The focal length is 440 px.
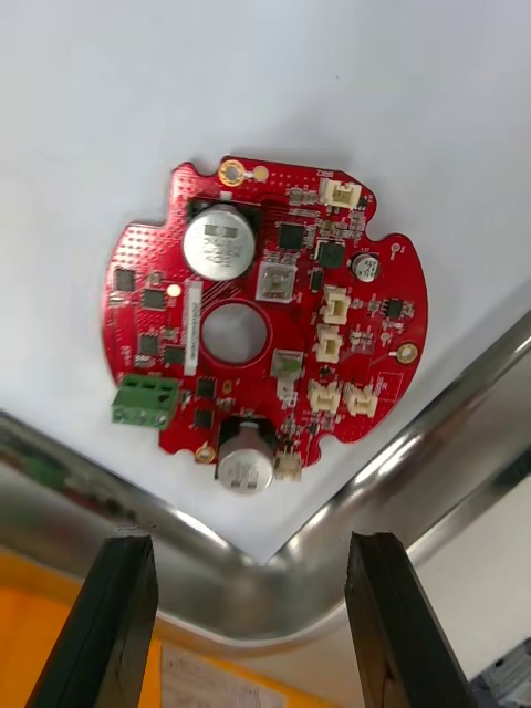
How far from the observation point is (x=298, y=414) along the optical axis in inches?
5.21

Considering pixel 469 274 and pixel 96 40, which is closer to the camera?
pixel 96 40

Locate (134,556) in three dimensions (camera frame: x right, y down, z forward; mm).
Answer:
(-27, 48, 96)

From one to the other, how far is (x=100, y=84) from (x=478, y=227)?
4.32 inches

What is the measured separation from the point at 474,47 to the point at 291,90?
49mm

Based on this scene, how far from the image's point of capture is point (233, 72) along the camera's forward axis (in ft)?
0.337

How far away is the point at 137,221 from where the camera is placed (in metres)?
0.112

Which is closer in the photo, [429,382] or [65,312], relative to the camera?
[65,312]

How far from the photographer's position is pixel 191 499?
15.2 centimetres

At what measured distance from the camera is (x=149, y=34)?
9.7cm

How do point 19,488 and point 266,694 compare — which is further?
point 266,694

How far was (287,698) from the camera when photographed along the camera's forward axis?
0.203 m

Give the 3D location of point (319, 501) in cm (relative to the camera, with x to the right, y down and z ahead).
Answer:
(2.4, 5.9, 16.1)

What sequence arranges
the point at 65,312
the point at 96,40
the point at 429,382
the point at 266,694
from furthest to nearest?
the point at 266,694 > the point at 429,382 > the point at 65,312 > the point at 96,40

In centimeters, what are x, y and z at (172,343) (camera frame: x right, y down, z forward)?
(-2.3, 0.0, 12.3)

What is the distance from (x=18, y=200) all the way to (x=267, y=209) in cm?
6.1

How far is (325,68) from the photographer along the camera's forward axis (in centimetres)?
10.6

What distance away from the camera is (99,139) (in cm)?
10.4

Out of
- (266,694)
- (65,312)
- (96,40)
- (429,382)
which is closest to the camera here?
(96,40)

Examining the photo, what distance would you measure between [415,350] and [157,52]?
101mm

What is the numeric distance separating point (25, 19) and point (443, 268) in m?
0.123

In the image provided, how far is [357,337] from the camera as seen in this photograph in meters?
0.122

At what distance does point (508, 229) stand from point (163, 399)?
0.376 ft
